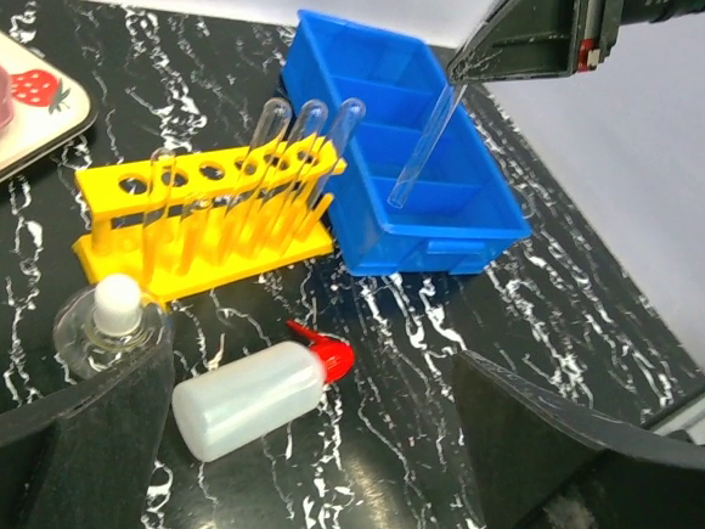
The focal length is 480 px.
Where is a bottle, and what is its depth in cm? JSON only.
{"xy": [242, 400], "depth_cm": 33.1}
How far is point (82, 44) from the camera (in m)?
0.528
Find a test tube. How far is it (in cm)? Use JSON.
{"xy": [447, 102], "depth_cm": 35.9}
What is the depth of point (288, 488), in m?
0.366
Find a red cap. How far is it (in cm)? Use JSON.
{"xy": [337, 355], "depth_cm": 39.6}
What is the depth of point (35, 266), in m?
0.379
